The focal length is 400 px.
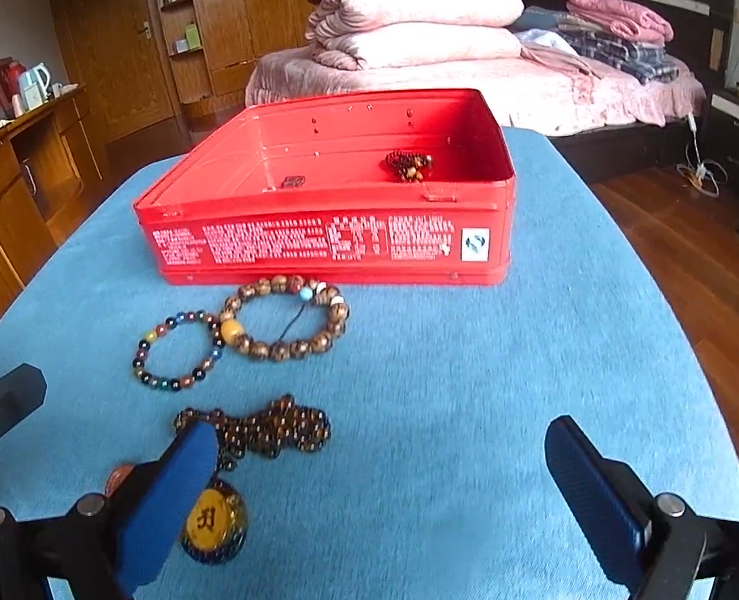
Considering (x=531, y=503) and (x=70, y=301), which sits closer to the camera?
(x=531, y=503)

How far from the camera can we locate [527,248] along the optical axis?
0.262 meters

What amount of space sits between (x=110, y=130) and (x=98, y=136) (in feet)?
4.695

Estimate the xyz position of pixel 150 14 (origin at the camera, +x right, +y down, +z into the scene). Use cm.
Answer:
(-200.3, -260.5, 254.2)

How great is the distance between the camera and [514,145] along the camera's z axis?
407mm

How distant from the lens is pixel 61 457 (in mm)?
171

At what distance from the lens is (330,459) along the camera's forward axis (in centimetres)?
16.6

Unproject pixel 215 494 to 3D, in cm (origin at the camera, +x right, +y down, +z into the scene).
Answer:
(-6.7, 8.3, 14.9)

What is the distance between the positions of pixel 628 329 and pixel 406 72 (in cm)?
105.7

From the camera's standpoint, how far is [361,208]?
21.4 centimetres

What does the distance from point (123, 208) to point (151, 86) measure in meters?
3.653

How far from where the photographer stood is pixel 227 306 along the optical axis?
23.7 cm

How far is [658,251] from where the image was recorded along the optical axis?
1.044 metres

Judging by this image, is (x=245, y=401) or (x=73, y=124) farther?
(x=73, y=124)

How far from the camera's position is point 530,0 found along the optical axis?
2.195 metres

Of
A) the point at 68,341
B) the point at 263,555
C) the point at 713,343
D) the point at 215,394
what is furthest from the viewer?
the point at 713,343

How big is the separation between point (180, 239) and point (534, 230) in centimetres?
25.1

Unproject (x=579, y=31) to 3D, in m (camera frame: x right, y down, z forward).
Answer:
(0.919, -1.207, 1.308)

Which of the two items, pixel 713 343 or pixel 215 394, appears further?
pixel 713 343

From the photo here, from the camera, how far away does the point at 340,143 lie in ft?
1.366

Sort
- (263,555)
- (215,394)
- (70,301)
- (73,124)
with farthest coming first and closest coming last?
1. (73,124)
2. (70,301)
3. (215,394)
4. (263,555)

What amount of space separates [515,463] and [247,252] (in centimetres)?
19.4

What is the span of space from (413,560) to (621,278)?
0.215 meters
